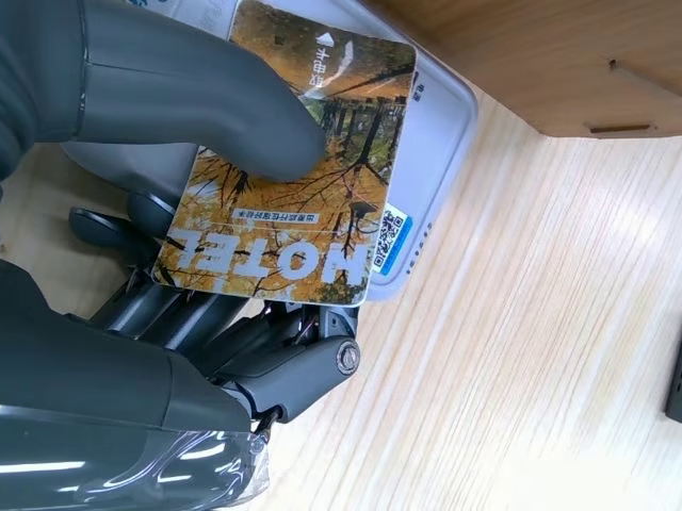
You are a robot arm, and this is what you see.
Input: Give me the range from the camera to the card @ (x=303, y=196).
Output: 12.9cm
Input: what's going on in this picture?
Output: a dark robotic hand is holding a printed card over a pale, rounded device on a light wood-grain surface.
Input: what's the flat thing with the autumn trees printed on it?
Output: a hotel card
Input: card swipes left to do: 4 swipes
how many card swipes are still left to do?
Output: there are 4 swipes left to do.
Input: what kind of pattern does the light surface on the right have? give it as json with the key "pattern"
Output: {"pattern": "wood grain"}
